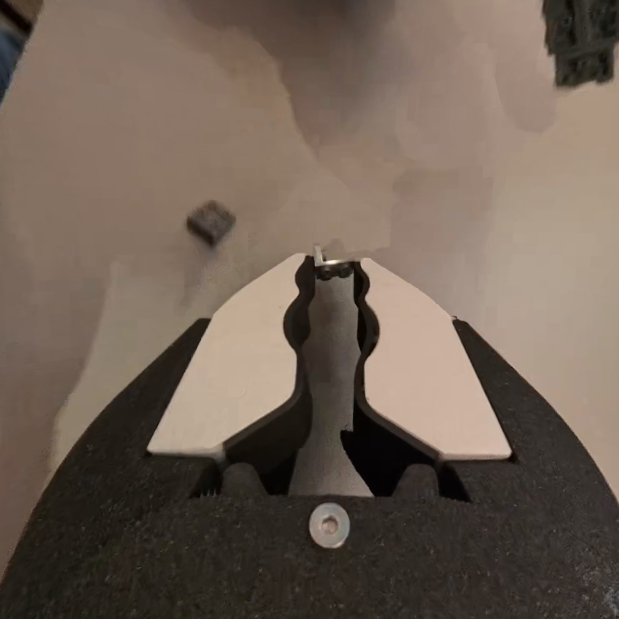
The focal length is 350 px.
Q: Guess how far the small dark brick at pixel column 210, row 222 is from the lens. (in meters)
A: 0.162 m
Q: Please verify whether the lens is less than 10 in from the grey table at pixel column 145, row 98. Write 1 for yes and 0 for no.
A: 1
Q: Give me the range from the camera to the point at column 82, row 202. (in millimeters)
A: 173 mm
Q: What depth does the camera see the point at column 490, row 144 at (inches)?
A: 6.4 in
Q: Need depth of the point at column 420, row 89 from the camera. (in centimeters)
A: 16.5 cm
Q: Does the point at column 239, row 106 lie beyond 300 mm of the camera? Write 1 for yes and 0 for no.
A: 0
